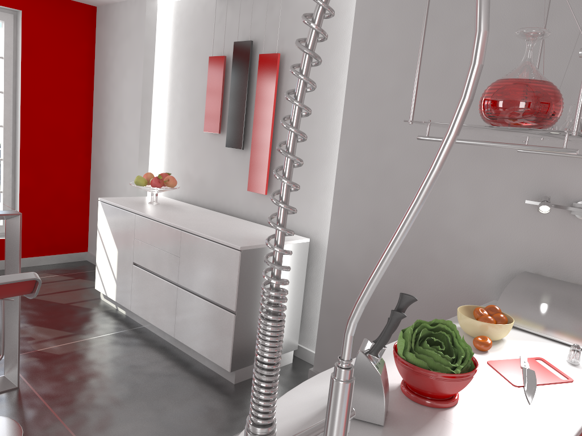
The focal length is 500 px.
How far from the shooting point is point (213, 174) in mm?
4181

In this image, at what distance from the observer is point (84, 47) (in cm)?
500

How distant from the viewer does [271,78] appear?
3566 millimetres

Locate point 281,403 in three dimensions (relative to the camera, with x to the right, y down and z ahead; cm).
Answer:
(-2, 47, 129)

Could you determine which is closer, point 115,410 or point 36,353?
point 115,410

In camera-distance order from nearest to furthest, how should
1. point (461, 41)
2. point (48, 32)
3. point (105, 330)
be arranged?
1. point (461, 41)
2. point (105, 330)
3. point (48, 32)

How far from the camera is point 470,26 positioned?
241 cm

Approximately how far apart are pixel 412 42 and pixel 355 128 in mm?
548

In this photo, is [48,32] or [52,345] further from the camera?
[48,32]

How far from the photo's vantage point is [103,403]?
2759 millimetres

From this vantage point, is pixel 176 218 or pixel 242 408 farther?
pixel 176 218

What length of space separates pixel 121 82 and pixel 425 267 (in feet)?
11.4

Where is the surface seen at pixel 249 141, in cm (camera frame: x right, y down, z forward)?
(-31, -58, 385)

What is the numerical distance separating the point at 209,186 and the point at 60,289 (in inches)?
64.5

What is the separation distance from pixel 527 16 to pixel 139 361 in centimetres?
293

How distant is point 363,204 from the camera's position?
289 cm

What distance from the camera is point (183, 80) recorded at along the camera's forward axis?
4.40 m

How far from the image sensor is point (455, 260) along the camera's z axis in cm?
252

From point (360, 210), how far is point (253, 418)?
2335mm

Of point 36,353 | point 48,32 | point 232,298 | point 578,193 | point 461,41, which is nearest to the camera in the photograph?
point 578,193

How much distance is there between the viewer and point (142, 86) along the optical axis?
449cm

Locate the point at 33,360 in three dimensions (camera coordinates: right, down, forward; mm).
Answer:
(-1611, 892, 3158)

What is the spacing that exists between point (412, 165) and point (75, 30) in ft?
12.7
